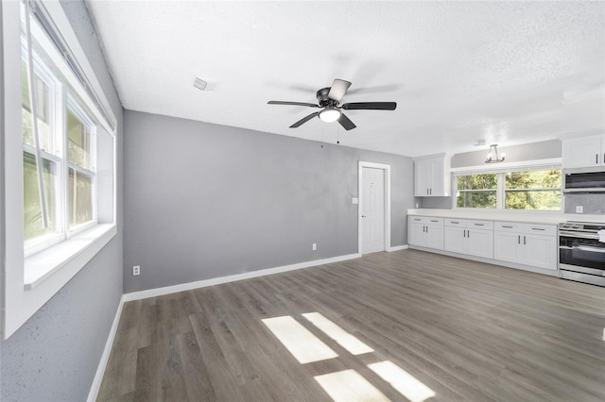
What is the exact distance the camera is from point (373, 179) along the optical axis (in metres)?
5.79

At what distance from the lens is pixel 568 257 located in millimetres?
3867

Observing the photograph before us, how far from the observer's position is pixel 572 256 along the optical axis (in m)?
3.83

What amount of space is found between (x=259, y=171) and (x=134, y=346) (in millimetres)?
2731

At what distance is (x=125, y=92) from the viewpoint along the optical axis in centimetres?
262

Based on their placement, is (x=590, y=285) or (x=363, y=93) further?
(x=590, y=285)

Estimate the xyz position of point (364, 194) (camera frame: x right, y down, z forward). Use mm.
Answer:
(1454, -144, 5613)

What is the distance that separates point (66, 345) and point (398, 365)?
82.5 inches

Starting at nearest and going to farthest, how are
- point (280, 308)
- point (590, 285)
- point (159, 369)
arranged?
1. point (159, 369)
2. point (280, 308)
3. point (590, 285)

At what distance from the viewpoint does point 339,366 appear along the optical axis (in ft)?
6.12

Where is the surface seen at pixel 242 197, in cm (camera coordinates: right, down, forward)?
(-97, -5, 386)

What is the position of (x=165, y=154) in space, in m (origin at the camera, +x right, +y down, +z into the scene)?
(-1.87, -0.64, 3.28)

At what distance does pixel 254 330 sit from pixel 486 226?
196 inches

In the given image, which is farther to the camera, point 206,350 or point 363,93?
point 363,93

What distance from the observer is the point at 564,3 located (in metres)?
1.43

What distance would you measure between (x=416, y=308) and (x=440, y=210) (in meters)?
4.05

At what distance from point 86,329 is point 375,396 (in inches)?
73.3

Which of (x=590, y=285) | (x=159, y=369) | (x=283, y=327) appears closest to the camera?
(x=159, y=369)

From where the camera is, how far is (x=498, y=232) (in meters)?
4.71

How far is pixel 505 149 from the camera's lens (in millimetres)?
5062

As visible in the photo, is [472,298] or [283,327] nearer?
[283,327]

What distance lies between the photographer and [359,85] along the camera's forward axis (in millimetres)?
2418

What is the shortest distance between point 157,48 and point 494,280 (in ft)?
17.2
